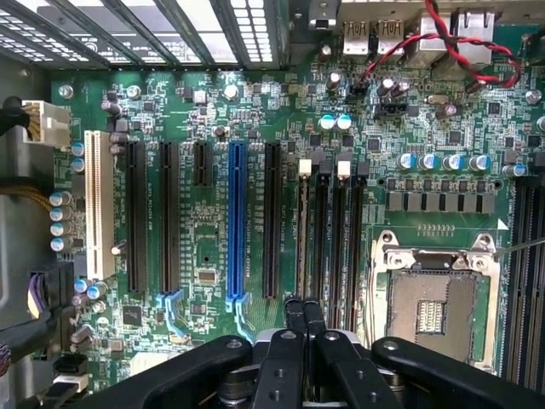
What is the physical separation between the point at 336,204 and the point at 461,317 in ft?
0.330

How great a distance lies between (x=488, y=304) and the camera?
0.645 feet

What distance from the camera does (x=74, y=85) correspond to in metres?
0.201

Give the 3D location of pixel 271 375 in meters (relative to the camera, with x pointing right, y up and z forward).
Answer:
(0.000, -0.041, 0.082)

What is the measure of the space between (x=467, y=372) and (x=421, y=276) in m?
0.116

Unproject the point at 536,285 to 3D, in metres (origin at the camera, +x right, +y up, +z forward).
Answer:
(0.152, -0.044, 0.190)

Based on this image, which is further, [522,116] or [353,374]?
[522,116]

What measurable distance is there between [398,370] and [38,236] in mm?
207

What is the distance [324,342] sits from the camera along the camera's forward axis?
0.106m

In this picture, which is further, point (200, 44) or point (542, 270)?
point (542, 270)

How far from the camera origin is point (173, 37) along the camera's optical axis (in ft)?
0.512

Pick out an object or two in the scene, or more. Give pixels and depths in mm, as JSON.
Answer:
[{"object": "ram", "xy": [304, 235], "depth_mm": 197}, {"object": "empty processor socket", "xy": [433, 297], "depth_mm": 197}]

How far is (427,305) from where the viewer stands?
0.653 ft

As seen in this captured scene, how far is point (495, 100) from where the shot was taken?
189mm

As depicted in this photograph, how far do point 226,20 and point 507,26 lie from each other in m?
0.148

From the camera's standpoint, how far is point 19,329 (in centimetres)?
14.7

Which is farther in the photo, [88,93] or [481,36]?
[88,93]

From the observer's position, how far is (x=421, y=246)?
0.197m
